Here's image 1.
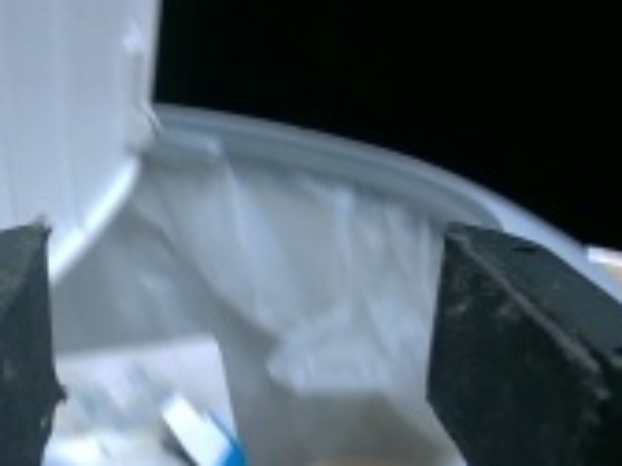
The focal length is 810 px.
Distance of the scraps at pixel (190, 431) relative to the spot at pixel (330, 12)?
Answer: 55.7 inches
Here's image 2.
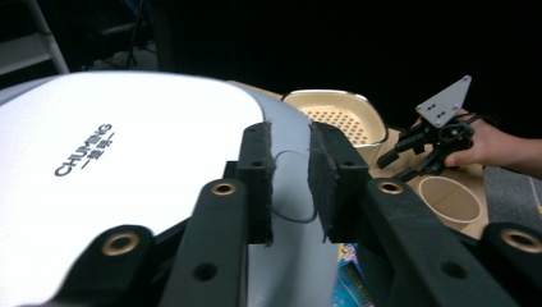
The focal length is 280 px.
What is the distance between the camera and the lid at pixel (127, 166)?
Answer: 5.0 inches
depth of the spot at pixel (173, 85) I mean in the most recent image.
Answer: 7.1 inches
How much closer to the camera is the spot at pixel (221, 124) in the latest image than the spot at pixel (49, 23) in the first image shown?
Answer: 2.5 inches
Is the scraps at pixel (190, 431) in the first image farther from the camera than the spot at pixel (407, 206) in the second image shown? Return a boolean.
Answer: true
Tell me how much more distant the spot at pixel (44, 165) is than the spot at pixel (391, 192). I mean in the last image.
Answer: 1.9 inches
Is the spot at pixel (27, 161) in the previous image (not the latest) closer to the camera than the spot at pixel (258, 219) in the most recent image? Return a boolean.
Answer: false
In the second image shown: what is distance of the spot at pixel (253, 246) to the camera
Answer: 3.5 inches
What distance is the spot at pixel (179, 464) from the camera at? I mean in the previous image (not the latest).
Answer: 9.3 inches
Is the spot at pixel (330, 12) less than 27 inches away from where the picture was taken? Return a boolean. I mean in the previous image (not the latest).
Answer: false
